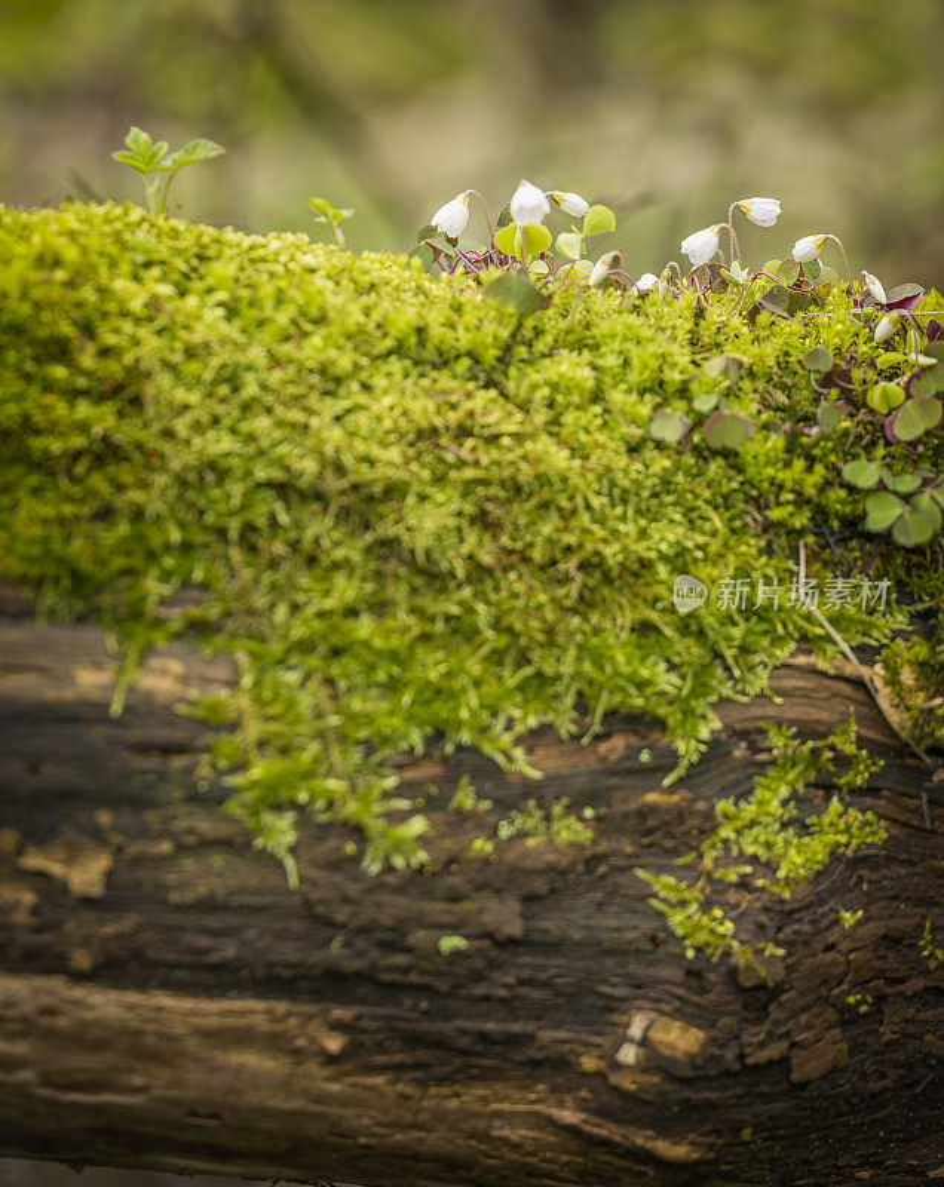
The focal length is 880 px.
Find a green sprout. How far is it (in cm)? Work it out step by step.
Location: (161, 162)
Endpoints: (115, 159), (224, 152)
Apparent size = √((224 - 115)² + (159 - 152)²) = 109 px
Real size ≈ 4.0 cm
Distance = focal length · real size / apparent size = 880 · 4.0 / 109 = 32.3 cm
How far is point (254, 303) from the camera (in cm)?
27.3
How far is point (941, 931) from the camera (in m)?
0.29
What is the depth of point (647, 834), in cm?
26.9
